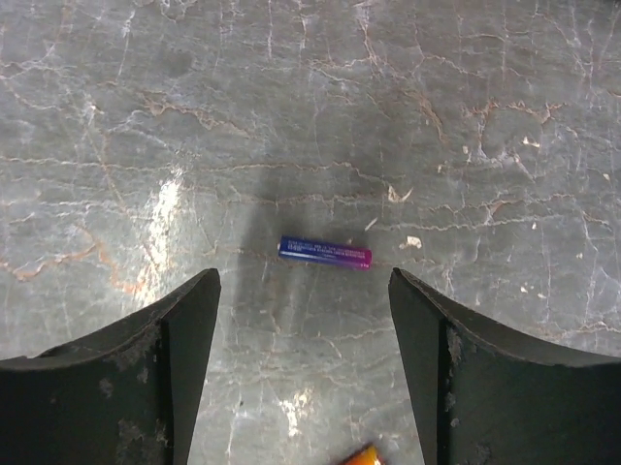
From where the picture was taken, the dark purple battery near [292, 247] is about 17 centimetres away.
